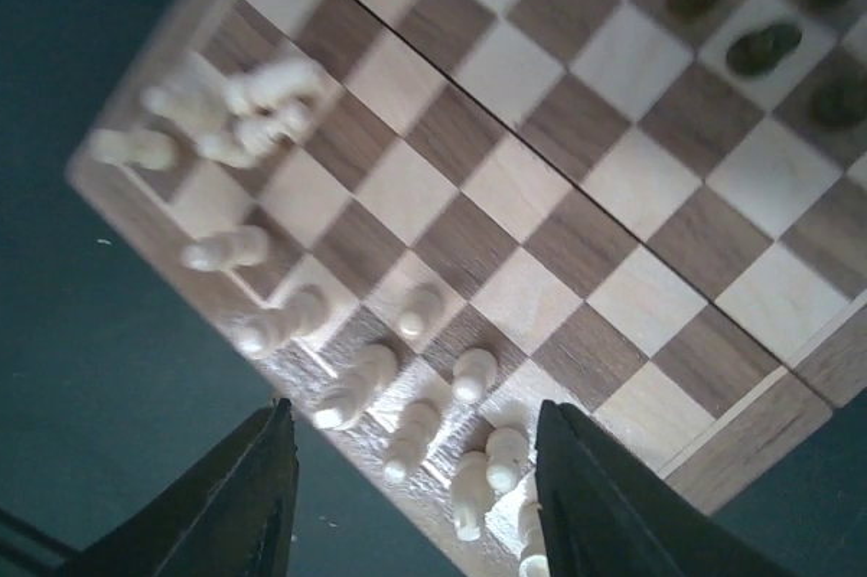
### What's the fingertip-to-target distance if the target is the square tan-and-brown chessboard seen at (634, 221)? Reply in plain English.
Estimated at 5.4 inches.

